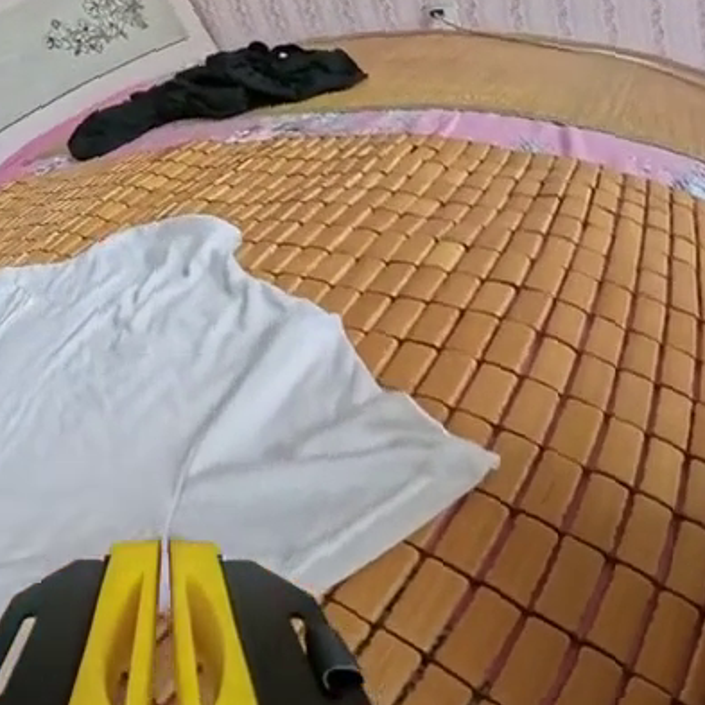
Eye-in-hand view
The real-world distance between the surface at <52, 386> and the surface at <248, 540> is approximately 22 cm.
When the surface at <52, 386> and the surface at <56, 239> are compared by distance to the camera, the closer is the surface at <52, 386>.
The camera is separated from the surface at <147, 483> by 24 cm.
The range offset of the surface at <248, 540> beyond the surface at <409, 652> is 4 cm.
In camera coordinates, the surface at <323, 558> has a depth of 20 cm.
